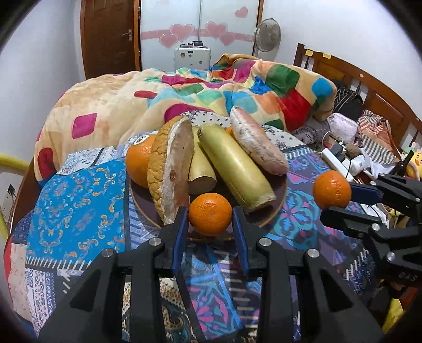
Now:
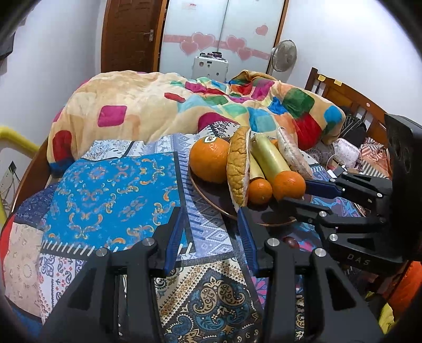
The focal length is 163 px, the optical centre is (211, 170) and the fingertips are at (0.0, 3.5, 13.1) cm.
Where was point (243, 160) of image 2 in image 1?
[161, 162]
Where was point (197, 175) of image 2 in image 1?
[134, 181]
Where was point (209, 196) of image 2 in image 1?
[146, 204]
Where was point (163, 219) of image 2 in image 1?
[107, 232]
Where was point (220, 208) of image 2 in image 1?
[151, 219]
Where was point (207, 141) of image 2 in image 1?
[135, 142]
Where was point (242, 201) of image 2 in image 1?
[163, 215]
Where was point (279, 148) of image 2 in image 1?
[234, 132]
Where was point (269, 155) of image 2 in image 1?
[218, 144]
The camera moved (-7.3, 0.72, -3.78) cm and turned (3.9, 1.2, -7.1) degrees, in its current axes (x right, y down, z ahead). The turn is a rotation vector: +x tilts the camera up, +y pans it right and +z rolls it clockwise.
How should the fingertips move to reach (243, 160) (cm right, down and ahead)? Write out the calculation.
In image 1: (161, 162)
Lens distortion: small
Corrected for the turn = (161, 162) rotated by (-3.9, -1.2, 7.1) degrees = (158, 167)
Disparity in x = 158 − 243 = -85 px
Pixels from centre = 158 − 211 = -53 px
Depth = (focal length × move right − pixels from centre × move ahead) ÷ disparity = (163 × (-7.3) − (-53) × (-3.78)) ÷ (-85) = (-1189.9 − 200.34) ÷ (-85) = -1390.24 ÷ (-85) = 16.4 cm
Right of the camera = (x − centre x) × depth ÷ focal length = (243 − 211) × 16.4 ÷ 163 = 3.2 cm
Down from the camera = (y − centre y) × depth ÷ focal length = (160 − 170) × 16.4 ÷ 163 = -1.0 cm
Offset = (right, down, depth) − fingertips = (3.2, -1.0, 16.4) − (0.0, 3.5, 13.1) = (3.2, -4.5, 3.3) cm
Between the fingers? no
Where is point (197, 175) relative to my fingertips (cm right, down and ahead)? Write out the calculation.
In image 1: (134, 181)
Lens distortion: too large to triangulate
Estimated depth ≈ 20.1 cm
Right of the camera = (x − centre x) × depth ÷ focal length = (197 − 211) × 20.1 ÷ 163 = -1.7 cm
Down from the camera = (y − centre y) × depth ÷ focal length = (175 − 170) × 20.1 ÷ 163 = 0.6 cm
Offset = (right, down, depth) − fingertips = (-1.7, 0.6, 20.1) − (0.0, 3.5, 13.1) = (-1.7, -2.9, 7.0) cm
Between the fingers? no
